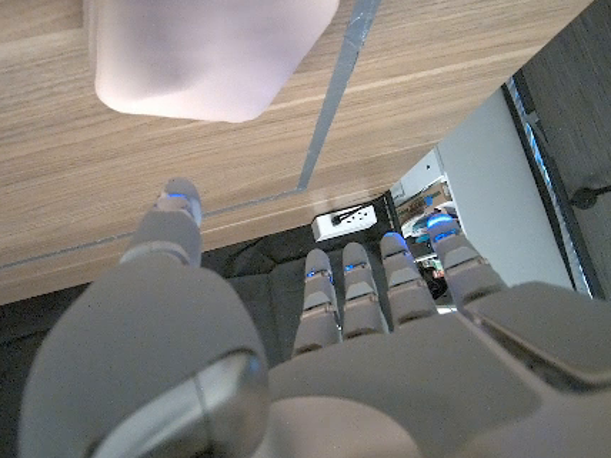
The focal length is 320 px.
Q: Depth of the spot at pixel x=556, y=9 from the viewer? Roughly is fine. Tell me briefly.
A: Looking through the camera, the spot at pixel x=556, y=9 is about 26 cm away.
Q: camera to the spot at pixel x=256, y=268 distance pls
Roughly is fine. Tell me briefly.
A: From where the picture was taken, the spot at pixel x=256, y=268 is about 84 cm away.
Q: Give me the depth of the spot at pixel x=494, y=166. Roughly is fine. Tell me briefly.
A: The spot at pixel x=494, y=166 has a depth from the camera of 150 cm.
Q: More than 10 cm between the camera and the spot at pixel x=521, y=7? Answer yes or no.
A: Yes
